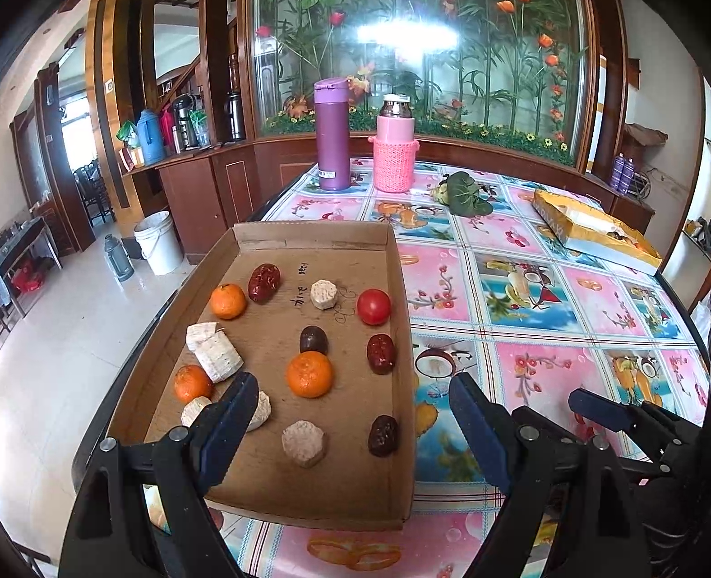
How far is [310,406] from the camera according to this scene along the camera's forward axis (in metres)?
0.18

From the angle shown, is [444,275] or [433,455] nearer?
[433,455]

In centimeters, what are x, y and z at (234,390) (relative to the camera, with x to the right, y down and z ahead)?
(-4.6, 3.8, 9.3)

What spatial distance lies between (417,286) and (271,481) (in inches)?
9.08

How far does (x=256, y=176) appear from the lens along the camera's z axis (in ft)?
4.57

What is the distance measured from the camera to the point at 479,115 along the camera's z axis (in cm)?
110.0

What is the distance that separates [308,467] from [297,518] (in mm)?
53

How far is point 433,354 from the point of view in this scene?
0.22 m

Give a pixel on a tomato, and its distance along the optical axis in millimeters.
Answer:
[374,307], 233 millimeters

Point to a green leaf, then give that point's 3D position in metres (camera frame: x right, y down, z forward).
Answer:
(466, 198), at (0.188, -0.154, 0.426)

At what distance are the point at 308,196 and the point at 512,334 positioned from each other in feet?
1.34

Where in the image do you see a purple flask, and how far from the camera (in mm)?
(332, 135), 449 mm

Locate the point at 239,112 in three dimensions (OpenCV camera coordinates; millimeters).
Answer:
(-642, -989, 1219)

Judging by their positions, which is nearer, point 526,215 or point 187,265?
point 526,215

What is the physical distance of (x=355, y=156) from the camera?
4.094 feet

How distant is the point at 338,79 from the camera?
39.5 cm

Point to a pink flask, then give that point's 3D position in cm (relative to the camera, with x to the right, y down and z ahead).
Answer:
(395, 144), at (6.9, -25.2, 43.5)

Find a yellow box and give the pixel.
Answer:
(595, 230)

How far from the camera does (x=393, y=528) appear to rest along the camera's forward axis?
0.09 m

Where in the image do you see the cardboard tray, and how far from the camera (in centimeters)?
[399, 284], 24.3 centimeters

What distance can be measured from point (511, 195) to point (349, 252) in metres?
0.42

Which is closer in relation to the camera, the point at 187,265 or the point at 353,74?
the point at 353,74

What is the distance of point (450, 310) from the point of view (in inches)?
10.37
